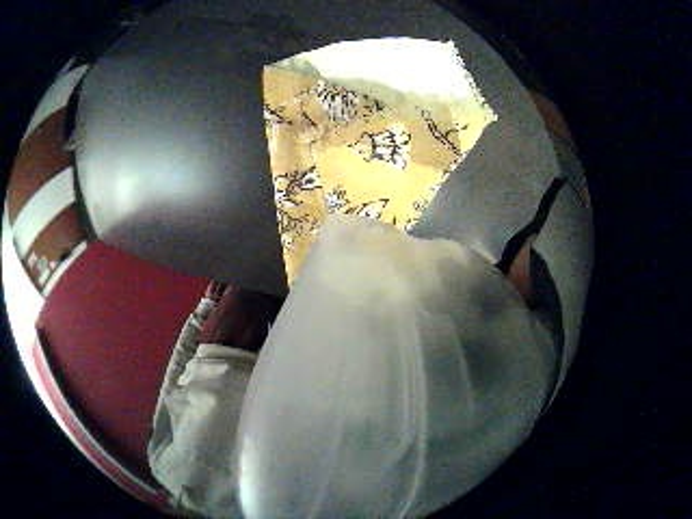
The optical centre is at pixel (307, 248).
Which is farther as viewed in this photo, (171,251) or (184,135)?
(171,251)

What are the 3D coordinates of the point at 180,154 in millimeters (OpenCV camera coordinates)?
(-182, -135, 183)

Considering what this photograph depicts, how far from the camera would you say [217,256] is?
297 millimetres

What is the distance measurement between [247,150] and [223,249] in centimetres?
18.0

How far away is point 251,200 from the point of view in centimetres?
22.2

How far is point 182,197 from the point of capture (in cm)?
22.5

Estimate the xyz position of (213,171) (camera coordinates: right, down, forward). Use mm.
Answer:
(-129, -105, 199)

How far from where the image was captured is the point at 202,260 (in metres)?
0.31

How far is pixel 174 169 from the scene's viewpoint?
19.7 centimetres

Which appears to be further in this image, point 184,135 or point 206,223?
point 206,223

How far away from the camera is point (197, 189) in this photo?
0.21m

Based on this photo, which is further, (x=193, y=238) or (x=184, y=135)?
(x=193, y=238)

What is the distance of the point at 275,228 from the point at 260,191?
6.0 centimetres

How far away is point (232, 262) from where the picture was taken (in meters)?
0.30

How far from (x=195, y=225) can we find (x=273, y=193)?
160mm

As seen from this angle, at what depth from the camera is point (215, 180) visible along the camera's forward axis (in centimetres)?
20.6

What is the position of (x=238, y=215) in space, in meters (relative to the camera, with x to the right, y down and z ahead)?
(-0.102, -0.050, 0.238)

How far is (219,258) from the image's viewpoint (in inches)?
11.81

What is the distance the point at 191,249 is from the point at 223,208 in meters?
0.14

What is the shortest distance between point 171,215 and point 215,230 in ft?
0.31

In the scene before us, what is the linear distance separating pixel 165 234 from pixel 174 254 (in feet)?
0.17
